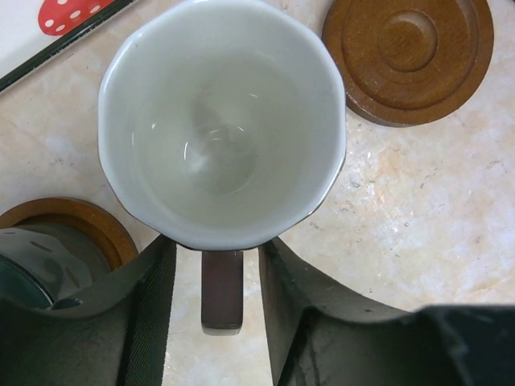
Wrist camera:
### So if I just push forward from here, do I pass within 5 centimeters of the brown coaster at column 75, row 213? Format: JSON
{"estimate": false}

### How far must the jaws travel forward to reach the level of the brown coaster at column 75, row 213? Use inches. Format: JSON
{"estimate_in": 2.1}

